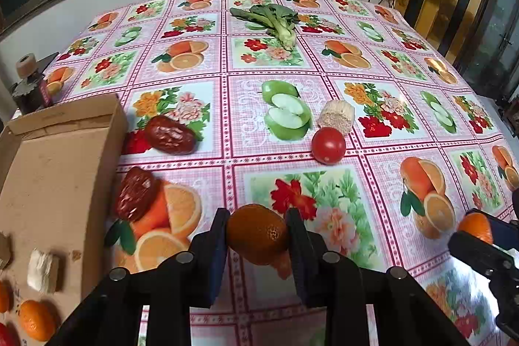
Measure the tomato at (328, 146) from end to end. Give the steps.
Actual size ≈ 3.1 cm
Endpoints: (328, 127), (328, 164)
Size in the image = 164 - 127 = 37 px
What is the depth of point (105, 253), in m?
0.13
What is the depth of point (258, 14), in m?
0.34
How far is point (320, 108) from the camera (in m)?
0.23
